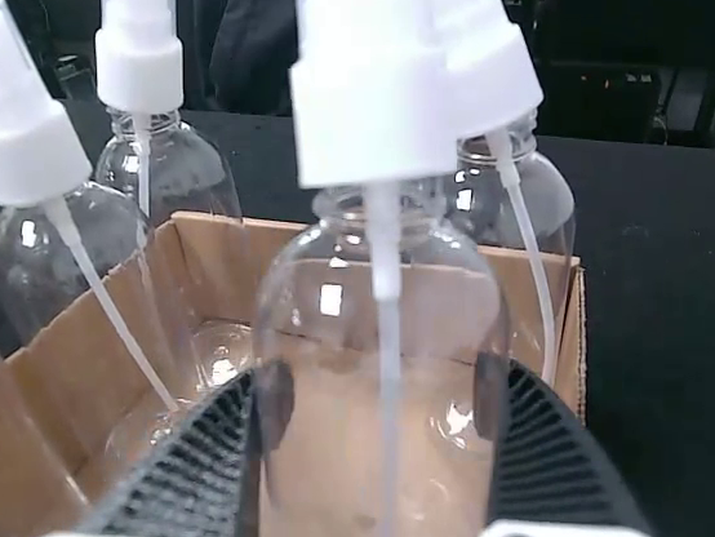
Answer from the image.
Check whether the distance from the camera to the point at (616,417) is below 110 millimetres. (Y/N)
N.
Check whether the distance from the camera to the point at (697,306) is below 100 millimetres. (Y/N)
N.
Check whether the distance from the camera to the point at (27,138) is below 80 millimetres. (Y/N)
N.
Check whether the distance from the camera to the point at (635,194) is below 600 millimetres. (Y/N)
Y.
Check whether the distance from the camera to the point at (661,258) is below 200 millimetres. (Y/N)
N.
